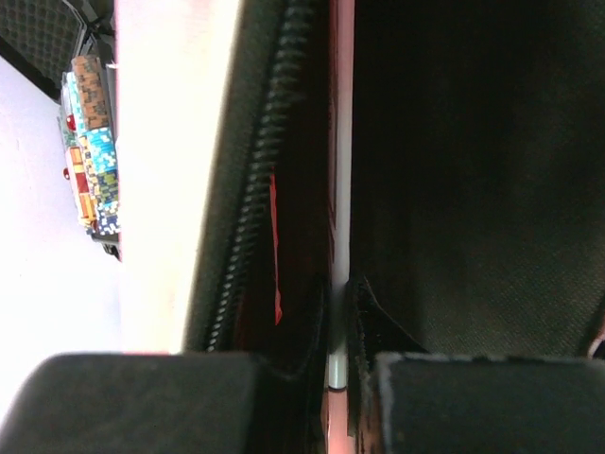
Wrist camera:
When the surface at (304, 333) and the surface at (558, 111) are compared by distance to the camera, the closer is the surface at (304, 333).
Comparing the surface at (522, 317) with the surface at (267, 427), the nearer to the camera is the surface at (267, 427).
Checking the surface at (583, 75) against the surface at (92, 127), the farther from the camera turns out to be the surface at (92, 127).
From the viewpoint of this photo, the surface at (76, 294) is 27.4 inches away.
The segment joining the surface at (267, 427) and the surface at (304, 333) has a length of 2.0 inches.
